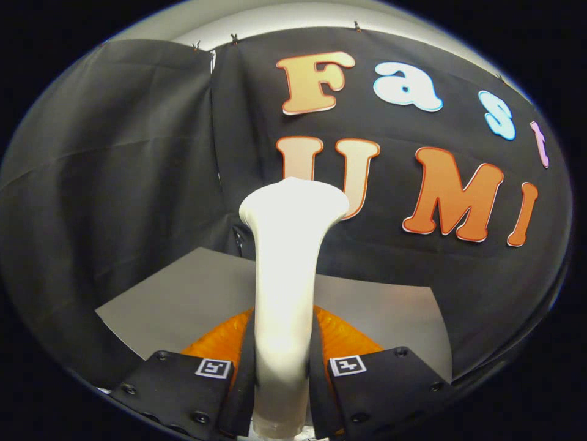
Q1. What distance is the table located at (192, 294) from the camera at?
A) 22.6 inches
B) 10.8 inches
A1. B

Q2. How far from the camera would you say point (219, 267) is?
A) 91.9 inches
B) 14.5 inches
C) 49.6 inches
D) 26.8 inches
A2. B

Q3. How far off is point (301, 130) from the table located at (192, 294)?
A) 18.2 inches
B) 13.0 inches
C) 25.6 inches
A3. C

